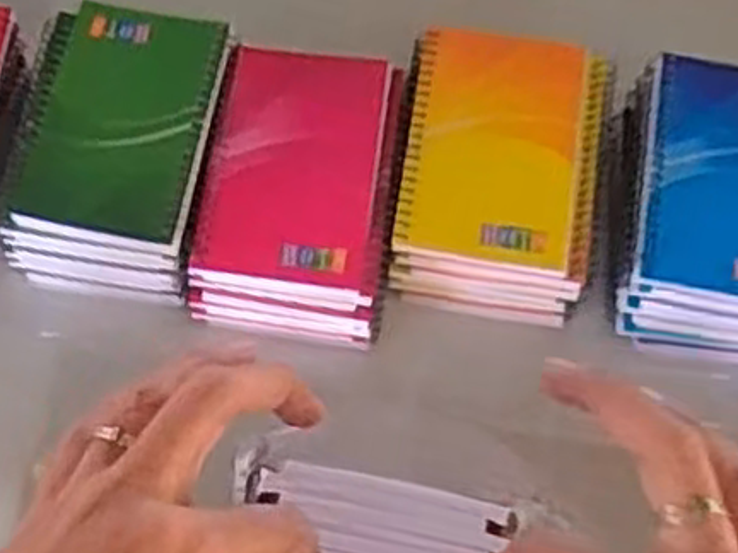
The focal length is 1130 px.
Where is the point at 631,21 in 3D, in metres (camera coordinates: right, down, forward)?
(0.139, -0.138, 0.668)

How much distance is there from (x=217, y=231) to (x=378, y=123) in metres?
0.096

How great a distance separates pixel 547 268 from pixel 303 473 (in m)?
0.189

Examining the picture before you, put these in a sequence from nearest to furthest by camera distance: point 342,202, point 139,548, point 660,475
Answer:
point 139,548 < point 660,475 < point 342,202

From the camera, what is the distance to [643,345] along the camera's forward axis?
1.904ft

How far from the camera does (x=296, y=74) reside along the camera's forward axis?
0.574 m

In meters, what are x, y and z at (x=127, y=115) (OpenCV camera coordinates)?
(-0.118, -0.079, 0.549)

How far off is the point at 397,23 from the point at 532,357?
21.9 centimetres

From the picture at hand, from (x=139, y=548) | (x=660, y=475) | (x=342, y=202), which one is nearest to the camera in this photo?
(x=139, y=548)

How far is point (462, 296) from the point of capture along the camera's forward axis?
1.877ft

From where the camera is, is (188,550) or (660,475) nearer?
(188,550)

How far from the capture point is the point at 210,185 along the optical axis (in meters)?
0.542

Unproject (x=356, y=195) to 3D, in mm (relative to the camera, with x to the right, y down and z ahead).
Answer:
(-8, -38, 547)

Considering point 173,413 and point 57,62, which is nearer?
point 173,413

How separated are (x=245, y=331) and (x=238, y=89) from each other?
120mm

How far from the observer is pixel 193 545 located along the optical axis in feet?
0.976

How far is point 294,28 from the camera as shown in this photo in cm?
66.6

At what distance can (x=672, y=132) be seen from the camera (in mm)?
591

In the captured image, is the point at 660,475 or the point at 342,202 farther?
the point at 342,202

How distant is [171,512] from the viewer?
29.8 cm

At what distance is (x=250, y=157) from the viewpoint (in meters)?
0.551

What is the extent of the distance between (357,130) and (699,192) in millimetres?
162

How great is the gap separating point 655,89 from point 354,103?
14.8 centimetres
